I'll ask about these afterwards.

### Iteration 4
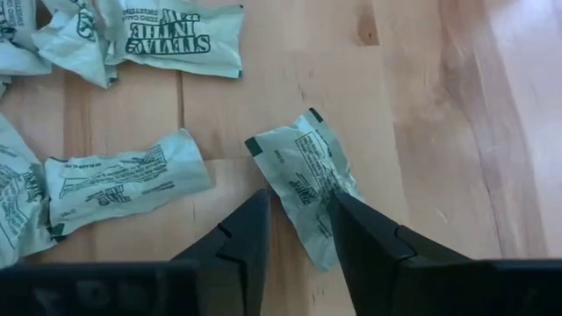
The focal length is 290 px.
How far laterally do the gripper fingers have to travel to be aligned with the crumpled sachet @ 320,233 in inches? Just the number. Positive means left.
-0.2


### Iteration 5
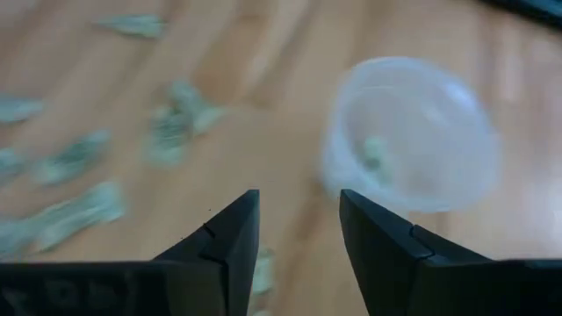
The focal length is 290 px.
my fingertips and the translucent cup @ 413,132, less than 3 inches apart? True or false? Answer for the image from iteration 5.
false

